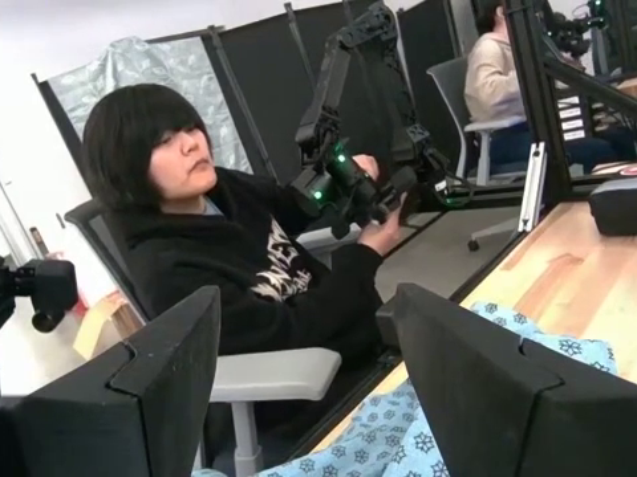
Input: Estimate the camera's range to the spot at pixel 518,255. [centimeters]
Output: 65.0 cm
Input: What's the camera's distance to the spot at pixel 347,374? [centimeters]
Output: 51.7 cm
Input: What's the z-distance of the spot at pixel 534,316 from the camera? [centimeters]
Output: 50.5 cm
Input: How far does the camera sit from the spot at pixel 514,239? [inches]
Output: 27.8 in
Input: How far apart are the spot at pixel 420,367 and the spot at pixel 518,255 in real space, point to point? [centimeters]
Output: 61.6 cm
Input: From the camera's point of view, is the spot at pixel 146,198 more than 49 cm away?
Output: yes
